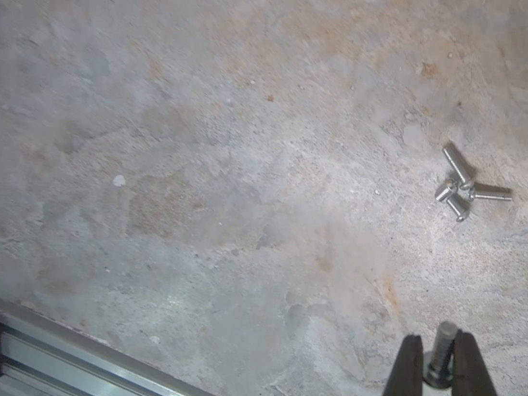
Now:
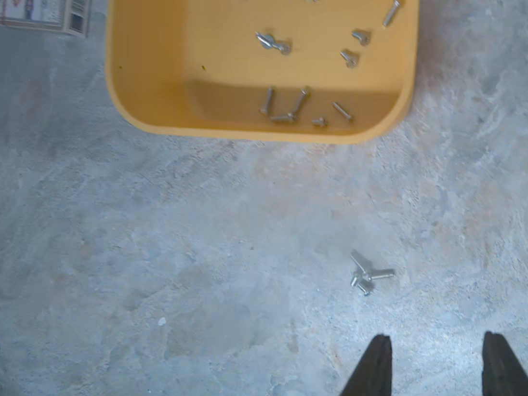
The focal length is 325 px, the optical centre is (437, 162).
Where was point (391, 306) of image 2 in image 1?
[492, 244]
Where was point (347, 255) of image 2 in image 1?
[437, 148]
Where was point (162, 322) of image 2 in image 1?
[119, 181]
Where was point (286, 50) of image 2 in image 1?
out of view
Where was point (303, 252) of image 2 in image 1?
[360, 126]
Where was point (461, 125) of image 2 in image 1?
out of view
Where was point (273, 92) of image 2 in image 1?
out of view
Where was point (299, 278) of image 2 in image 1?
[348, 165]
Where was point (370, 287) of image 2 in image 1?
[466, 208]
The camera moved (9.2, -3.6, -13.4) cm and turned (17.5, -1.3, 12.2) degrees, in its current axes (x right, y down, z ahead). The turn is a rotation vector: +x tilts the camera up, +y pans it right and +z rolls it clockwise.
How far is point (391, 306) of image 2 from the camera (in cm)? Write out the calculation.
Same point in image 1: (492, 244)
Lens distortion: small, but non-square pixels can throw off triangulation
Depth ≈ 29.8 cm
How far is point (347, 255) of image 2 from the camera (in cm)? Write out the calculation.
Same point in image 1: (437, 148)
Lens distortion: small, but non-square pixels can throw off triangulation
Depth ≈ 30.4 cm
